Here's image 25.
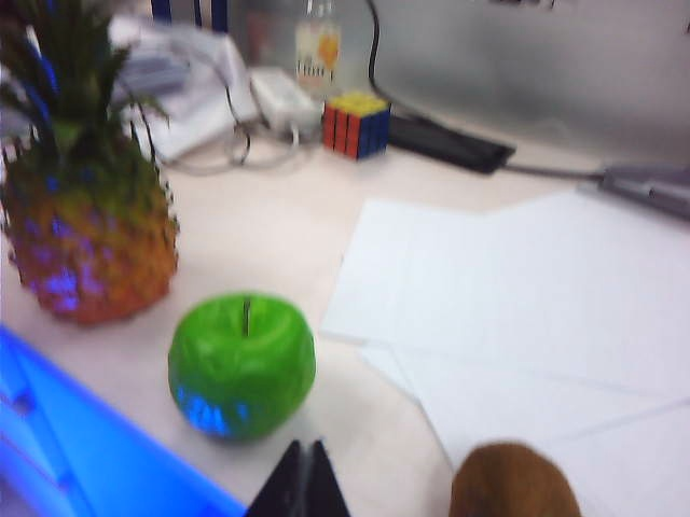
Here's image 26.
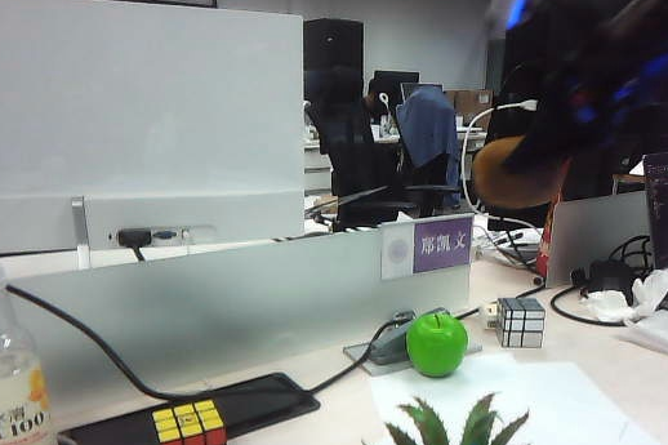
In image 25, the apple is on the left.
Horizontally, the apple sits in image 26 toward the right.
